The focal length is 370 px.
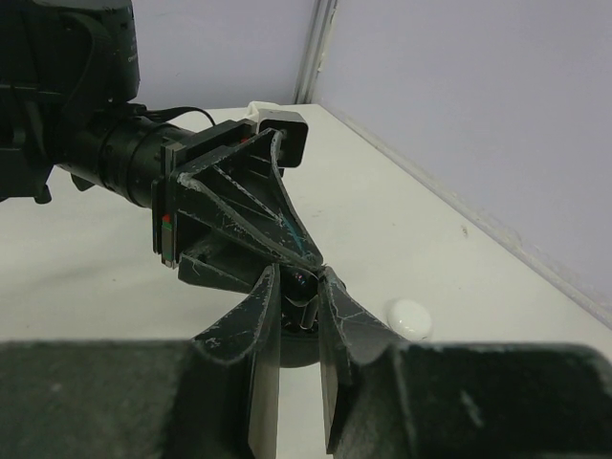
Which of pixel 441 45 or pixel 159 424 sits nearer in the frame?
pixel 159 424

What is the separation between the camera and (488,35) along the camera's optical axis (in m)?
0.526

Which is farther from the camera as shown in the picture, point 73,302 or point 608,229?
point 608,229

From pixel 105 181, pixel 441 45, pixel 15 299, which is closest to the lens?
pixel 105 181

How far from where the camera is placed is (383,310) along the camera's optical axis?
1.380 ft

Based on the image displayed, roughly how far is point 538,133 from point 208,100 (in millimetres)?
580

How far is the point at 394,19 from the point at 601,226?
0.456 m

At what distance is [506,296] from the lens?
488 millimetres

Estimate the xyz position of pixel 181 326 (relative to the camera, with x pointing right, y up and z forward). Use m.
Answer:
(-0.116, -0.089, 0.346)

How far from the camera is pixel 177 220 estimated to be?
0.199 m

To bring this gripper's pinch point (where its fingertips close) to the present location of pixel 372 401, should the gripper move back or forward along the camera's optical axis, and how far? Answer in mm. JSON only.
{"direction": "back", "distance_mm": 101}

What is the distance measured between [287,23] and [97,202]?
52.0 cm

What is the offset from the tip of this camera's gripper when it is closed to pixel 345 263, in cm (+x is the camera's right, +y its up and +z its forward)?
(5.1, -2.4, 31.5)

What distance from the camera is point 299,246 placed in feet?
0.617

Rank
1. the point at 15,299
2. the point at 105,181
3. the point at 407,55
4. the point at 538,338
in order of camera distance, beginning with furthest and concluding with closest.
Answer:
the point at 407,55
the point at 538,338
the point at 15,299
the point at 105,181

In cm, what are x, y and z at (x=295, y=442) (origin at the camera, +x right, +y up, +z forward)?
(-0.9, -16.7, 29.3)

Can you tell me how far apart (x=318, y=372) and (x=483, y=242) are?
1.200 ft

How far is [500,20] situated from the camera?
0.508 meters

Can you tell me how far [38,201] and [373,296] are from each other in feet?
1.089

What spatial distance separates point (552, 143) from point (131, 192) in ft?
1.712

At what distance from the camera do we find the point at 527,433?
0.030 m

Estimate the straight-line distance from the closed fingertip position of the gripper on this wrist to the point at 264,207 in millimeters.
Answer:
63

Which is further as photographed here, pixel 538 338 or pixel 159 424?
pixel 538 338

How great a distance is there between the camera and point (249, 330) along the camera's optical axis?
83 millimetres

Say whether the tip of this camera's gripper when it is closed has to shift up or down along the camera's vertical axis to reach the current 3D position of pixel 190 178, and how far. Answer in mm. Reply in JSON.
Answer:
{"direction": "up", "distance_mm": 43}

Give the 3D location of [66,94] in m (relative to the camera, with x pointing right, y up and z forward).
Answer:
(-0.138, 0.079, 0.213)

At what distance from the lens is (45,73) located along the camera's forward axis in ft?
0.681
